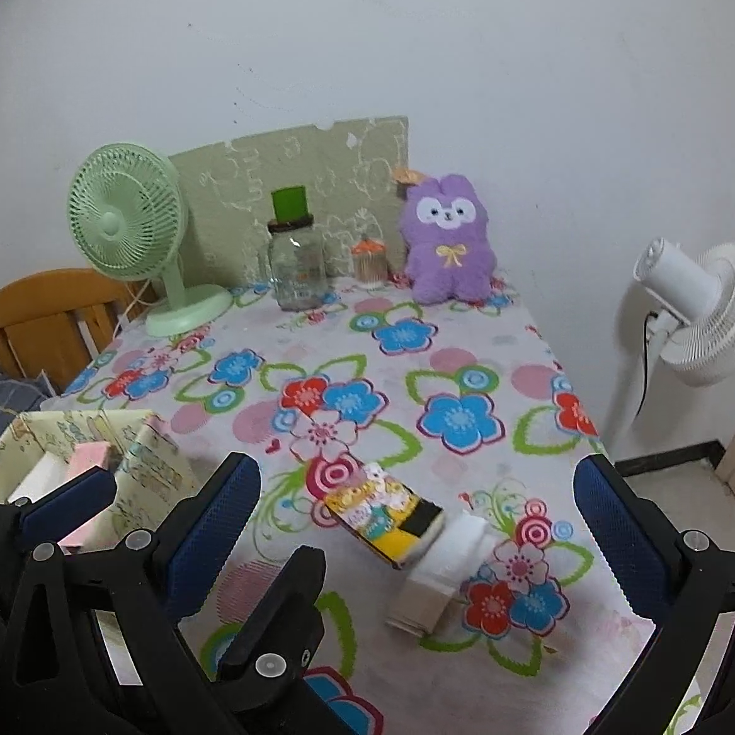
Q: Using column numbers that increase to the right, is the column of the white floor fan the bigger number compared with the purple plush rabbit?
[A] no [B] yes
A: [B] yes
Q: Trimming a strip off just one side edge, which side, left or right, would you crop to cut out the white floor fan but keep the purple plush rabbit?
[A] right [B] left
A: [A] right
